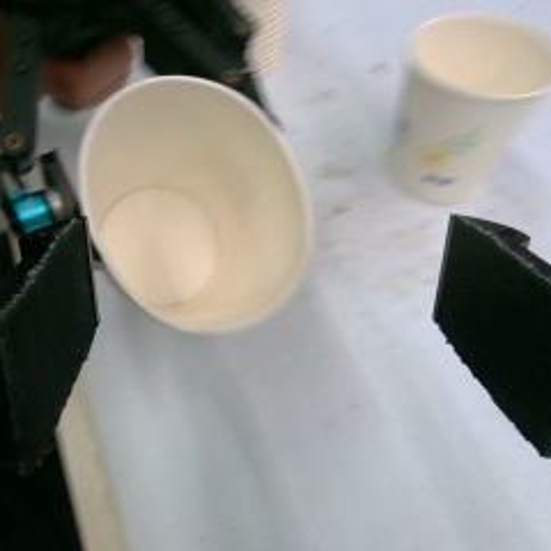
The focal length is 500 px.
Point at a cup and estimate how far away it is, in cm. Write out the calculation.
Position in the image: (485, 63)
Endpoints: (409, 62), (512, 139)
Apparent size = √((512 - 409)² + (139 - 62)²) = 129 px
Real size ≈ 6.5 cm
Depth = focal length · real size / apparent size = 500 · 6.5 / 129 = 25.2 cm
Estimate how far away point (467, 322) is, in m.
0.100
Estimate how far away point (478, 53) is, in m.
0.266
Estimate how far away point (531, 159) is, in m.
0.310
